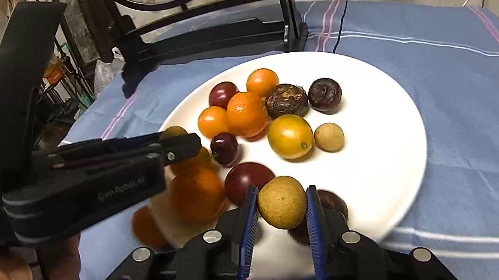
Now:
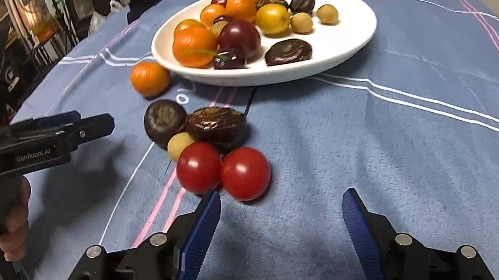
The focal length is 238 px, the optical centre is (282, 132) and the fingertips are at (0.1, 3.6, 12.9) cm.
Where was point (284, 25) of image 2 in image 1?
[306, 149]
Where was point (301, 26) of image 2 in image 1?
[329, 144]
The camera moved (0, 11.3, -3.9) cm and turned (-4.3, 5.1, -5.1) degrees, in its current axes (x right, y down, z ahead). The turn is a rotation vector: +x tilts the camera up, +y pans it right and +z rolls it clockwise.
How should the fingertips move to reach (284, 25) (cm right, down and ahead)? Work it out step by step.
Match in image 1: (306, 149)
Lens distortion: too large to triangulate
Depth ≈ 23.5 cm
Right of the camera ≈ 0.2 cm
Down from the camera ≈ -11.4 cm
From the fingertips = (right, down, depth) − fingertips = (0.2, -11.4, 23.5) − (0.1, 3.6, 12.9) = (0.1, -15.0, 10.6) cm
Between the fingers? no
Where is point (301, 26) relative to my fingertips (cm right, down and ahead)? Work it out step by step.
Match in image 1: (329, 144)
Lens distortion: too large to triangulate
Depth ≈ 24.1 cm
Right of the camera ≈ 2.1 cm
Down from the camera ≈ -11.6 cm
From the fingertips = (right, down, depth) − fingertips = (2.1, -11.6, 24.1) − (0.1, 3.6, 12.9) = (2.0, -15.2, 11.2) cm
Between the fingers? no
